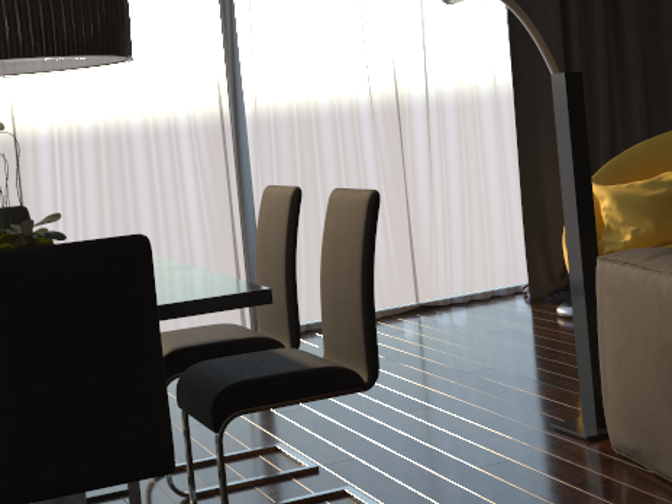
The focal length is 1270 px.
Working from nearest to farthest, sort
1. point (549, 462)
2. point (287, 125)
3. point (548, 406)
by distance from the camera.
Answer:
point (549, 462) < point (548, 406) < point (287, 125)

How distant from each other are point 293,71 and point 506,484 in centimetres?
371

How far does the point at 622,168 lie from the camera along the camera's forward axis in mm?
6487

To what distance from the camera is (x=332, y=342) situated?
13.0 feet

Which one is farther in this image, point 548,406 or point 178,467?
point 548,406

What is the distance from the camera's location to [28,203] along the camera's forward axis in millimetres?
6577

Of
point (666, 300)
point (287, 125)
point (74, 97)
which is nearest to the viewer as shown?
point (666, 300)

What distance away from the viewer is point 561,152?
444 centimetres

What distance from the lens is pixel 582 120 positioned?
173 inches

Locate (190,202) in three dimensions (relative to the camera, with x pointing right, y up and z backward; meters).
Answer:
(-0.77, 0.27, -6.95)

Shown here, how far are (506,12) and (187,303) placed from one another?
5.02m

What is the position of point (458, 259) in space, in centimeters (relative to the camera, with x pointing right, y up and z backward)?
(74, -5, -770)

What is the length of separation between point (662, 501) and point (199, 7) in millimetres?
4192

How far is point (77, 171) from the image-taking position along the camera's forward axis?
6694mm

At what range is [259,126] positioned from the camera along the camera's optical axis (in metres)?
7.13

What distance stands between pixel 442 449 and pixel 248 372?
109cm

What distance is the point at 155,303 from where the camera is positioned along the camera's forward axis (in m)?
2.95

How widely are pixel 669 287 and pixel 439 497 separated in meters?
0.98

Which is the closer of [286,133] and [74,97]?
[74,97]

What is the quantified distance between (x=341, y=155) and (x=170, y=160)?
100cm

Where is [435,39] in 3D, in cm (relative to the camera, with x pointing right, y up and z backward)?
(59, 127, -754)

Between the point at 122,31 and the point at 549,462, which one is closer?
the point at 122,31

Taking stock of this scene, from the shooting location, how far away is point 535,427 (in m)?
4.64
